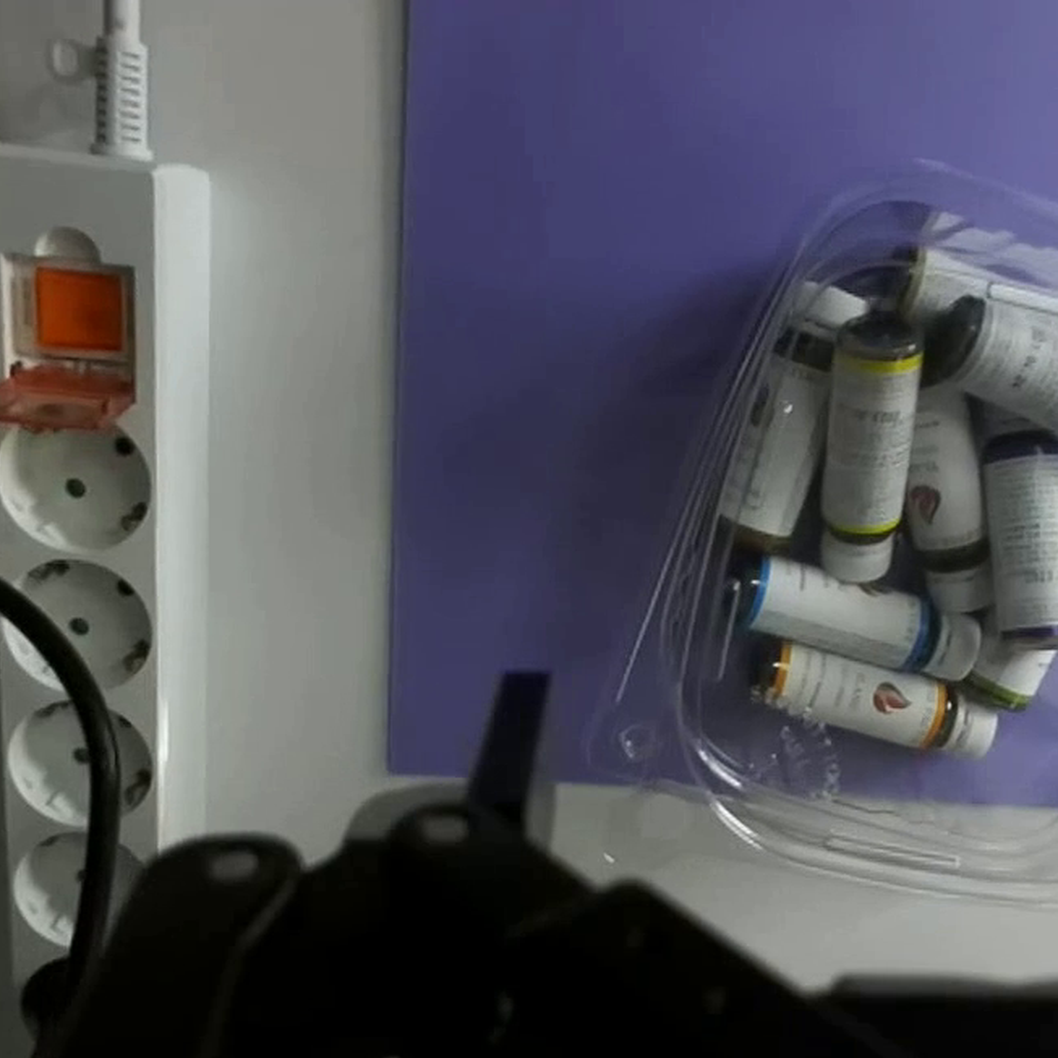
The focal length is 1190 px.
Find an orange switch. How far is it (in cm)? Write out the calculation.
Location: (76, 294)
Opposite edges: (36, 310), (125, 310)
Size in pixels = 125 - 36 = 89 px
Actual size ≈ 2.2 cm
Depth = focal length × actual size / size in pixels = 1190 × 2.2 / 89 = 29.4 cm
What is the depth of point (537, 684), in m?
0.150
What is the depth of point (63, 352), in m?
0.315
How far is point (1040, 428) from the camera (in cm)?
34.6
